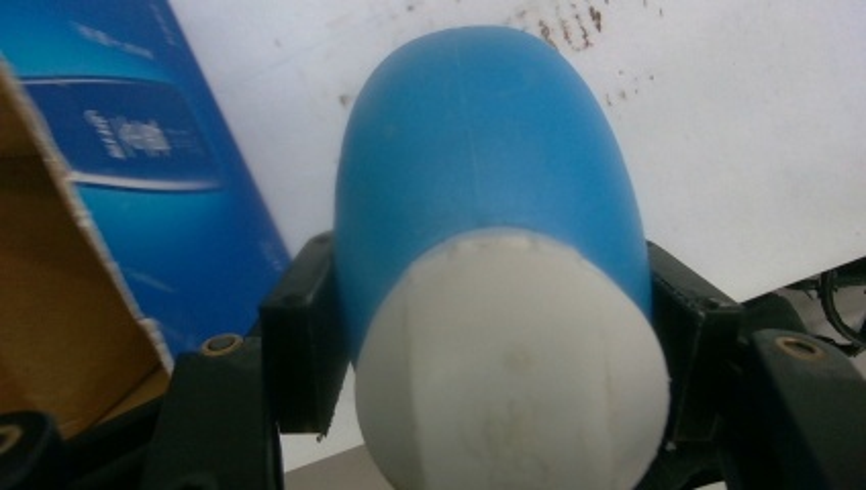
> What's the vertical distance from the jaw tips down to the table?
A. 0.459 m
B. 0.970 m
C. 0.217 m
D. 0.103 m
C
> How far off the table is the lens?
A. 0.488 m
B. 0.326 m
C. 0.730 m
B
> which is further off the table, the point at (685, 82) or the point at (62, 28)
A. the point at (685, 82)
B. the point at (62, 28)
B
